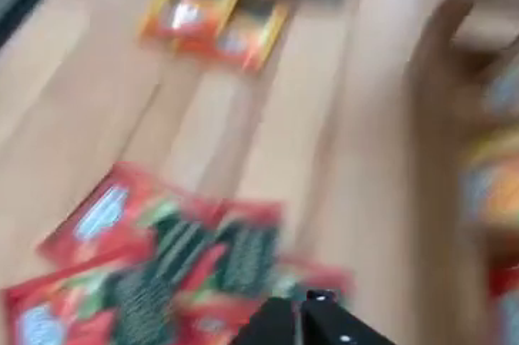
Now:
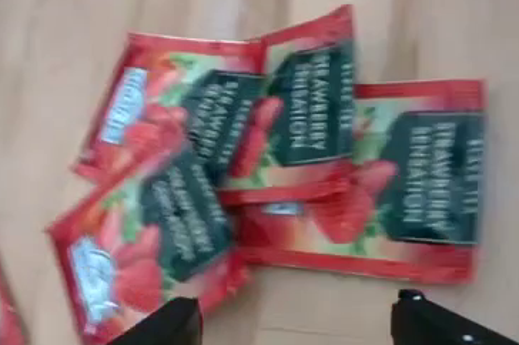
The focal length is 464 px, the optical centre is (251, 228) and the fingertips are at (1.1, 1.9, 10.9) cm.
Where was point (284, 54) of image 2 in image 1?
[232, 218]
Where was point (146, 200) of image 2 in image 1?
[108, 289]
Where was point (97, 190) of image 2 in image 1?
[65, 270]
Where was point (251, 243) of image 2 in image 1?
[183, 342]
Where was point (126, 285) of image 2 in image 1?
out of view
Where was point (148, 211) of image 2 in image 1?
[109, 298]
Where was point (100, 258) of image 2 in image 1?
[53, 325]
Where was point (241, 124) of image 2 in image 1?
[196, 255]
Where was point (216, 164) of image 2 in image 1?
[171, 278]
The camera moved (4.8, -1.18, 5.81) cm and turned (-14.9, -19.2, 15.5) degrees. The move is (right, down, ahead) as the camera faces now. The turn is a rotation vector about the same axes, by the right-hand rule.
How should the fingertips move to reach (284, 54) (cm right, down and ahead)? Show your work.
Same point in image 1: (232, 218)
Lens distortion: small
With the camera's turn undone = (232, 218) rotated by (14.9, 19.2, -15.5) degrees = (373, 75)
Shift in x = 373 - 284 = 89 px
Pixels from centre = 373 - 251 = 122 px
Depth = (focal length · move right - pixels from centre · move ahead) / shift = (464 · 4.8 - 122 · 5.81) / 89 = (2227.2 - 708.82) / 89 = 1518.38 / 89 = 17.1 cm
Right of the camera = (x - centre x) · depth / focal length = (284 - 251) · 17.1 / 464 = 1.2 cm
Down from the camera = (y - centre y) · depth / focal length = (54 - 228) · 17.1 / 464 = -6.4 cm
Offset = (right, down, depth) - fingertips = (1.2, -6.4, 17.1) - (1.1, 1.9, 10.9) = (0.1, -8.3, 6.2) cm
Is that point where the fingertips would close? no
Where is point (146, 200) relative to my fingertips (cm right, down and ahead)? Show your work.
Same point in image 1: (108, 289)
Lens distortion: small
With the camera's turn undone = (108, 289) rotated by (14.9, 19.2, -15.5) degrees = (271, 182)
Shift in x = 271 - 146 = 125 px
Pixels from centre = 271 - 251 = 20 px
Depth = (focal length · move right - pixels from centre · move ahead) / shift = (464 · 4.8 - 20 · 5.81) / 125 = (2227.2 - 116.2) / 125 = 2111 / 125 = 16.9 cm
Right of the camera = (x - centre x) · depth / focal length = (146 - 251) · 16.9 / 464 = -3.8 cm
Down from the camera = (y - centre y) · depth / focal length = (200 - 228) · 16.9 / 464 = -1.0 cm
Offset = (right, down, depth) - fingertips = (-3.8, -1.0, 16.9) - (1.1, 1.9, 10.9) = (-4.9, -2.9, 6.0) cm
Is that point where the fingertips would close? no
